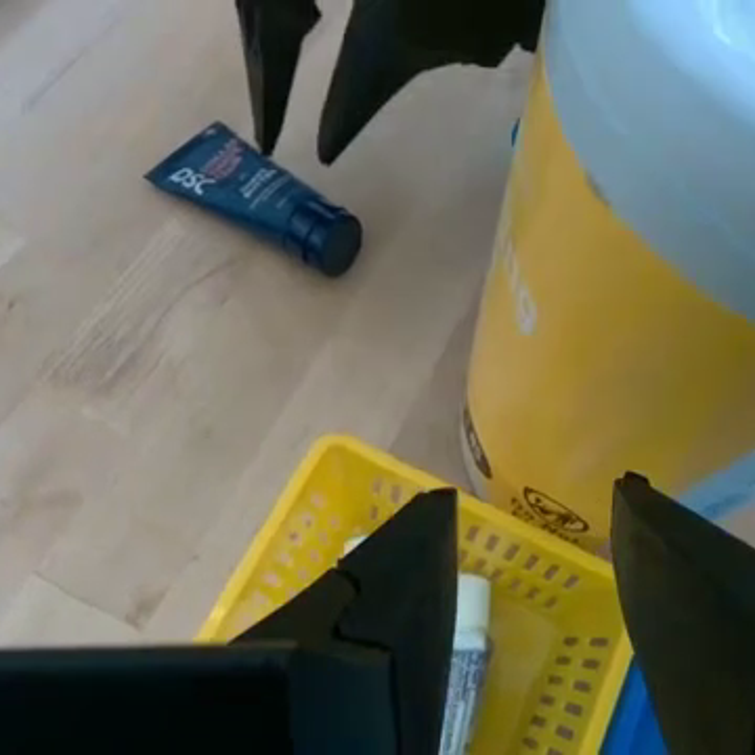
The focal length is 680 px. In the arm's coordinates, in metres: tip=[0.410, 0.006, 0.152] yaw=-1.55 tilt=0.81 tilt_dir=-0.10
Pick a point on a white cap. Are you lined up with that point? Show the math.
White cap: pixel (472, 586)
Where the gripper would land, going straight down: (443, 621)
Offset right in the picture ~ 0.008 m
Offset up in the picture ~ 0.009 m
Picture right, in the arm's axes = (cos(yaw), sin(yaw)) = (cos(-1.55), sin(-1.55)) = (0.021, -1.000)
Picture up, in the arm's axes = (-sin(yaw), cos(yaw)) = (1.000, 0.021)
Move = offset right * picture right + offset up * picture up = 0.008 * (0.021, -1.000) + 0.009 * (1.000, 0.021) = (0.009, -0.008) m
New position = tip + move = (0.410, 0.006) + (0.009, -0.008) = (0.419, -0.002) m
Length of the move = sqrt(0.009**2 + (-0.008)**2) = 0.012 m
Lined up (within 0.02 m)? 0.012 < 0.02, so yes
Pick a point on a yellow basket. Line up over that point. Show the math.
Yellow basket: pixel (556, 626)
Where the gripper would land, going straight down: (443, 621)
Offset right in the picture ~ 0.040 m
Offset up in the picture ~ -0.002 m
Picture right, in the arm's axes = (cos(yaw), sin(yaw)) = (cos(-1.55), sin(-1.55)) = (0.021, -1.000)
Picture up, in the arm's axes = (-sin(yaw), cos(yaw)) = (1.000, 0.021)
Move = offset right * picture right + offset up * picture up = 0.040 * (0.021, -1.000) + (-0.002) * (1.000, 0.021) = (-0.001, -0.040) m
New position = tip + move = (0.410, 0.006) + (-0.001, -0.040) = (0.409, -0.034) m
Length of the move = sqrt((-0.001)**2 + (-0.040)**2) = 0.040 m
Already lined up (within 0.02 m)? 0.040 >= 0.02, so no
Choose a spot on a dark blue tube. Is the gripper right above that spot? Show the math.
Dark blue tube: pixel (217, 170)
Where the gripper would land, going straight down: (443, 621)
Offset right in the picture ~ -0.107 m
Offset up in the picture ~ 0.190 m
Picture right, in the arm's axes = (cos(yaw), sin(yaw)) = (cos(-1.55), sin(-1.55)) = (0.021, -1.000)
Picture up, in the arm's axes = (-sin(yaw), cos(yaw)) = (1.000, 0.021)
Move = offset right * picture right + offset up * picture up = -0.107 * (0.021, -1.000) + 0.190 * (1.000, 0.021) = (0.188, 0.111) m
New position = tip + move = (0.410, 0.006) + (0.188, 0.111) = (0.598, 0.117) m
Length of the move = sqrt(0.188**2 + 0.111**2) = 0.218 m
Lined up (within 0.02 m)? 0.218 >= 0.02, so no
